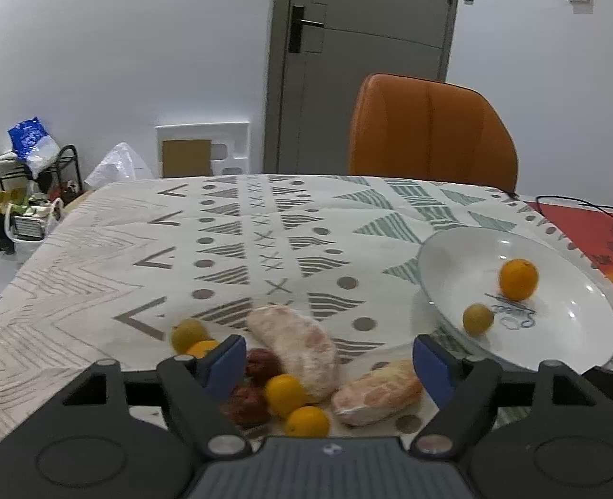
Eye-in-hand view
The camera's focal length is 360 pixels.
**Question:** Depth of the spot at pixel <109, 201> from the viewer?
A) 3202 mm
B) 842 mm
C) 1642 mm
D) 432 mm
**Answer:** D

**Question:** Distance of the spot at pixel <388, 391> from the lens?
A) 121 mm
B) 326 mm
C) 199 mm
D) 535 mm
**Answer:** C

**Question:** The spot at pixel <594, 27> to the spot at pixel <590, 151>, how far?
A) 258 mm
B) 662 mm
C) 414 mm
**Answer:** C

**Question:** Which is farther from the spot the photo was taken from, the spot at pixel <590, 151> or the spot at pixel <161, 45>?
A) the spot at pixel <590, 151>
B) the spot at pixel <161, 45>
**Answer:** B

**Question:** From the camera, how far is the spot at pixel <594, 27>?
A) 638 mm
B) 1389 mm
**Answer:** A

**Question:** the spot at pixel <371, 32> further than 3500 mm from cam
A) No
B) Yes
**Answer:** A

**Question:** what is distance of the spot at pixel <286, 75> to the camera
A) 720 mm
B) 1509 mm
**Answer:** B

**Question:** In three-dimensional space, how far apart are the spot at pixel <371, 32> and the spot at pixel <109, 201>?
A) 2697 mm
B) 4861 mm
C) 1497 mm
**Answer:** C

